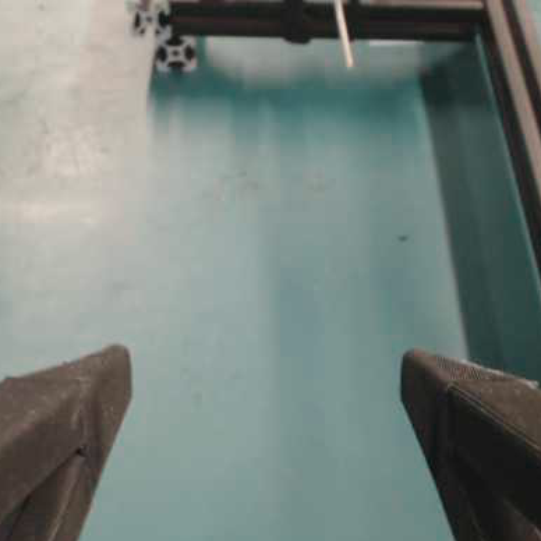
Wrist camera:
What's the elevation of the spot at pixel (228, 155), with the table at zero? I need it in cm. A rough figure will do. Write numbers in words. zero centimetres
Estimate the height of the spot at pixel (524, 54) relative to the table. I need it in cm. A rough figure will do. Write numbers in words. three centimetres
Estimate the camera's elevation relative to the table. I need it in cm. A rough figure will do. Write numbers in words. twenty-seven centimetres
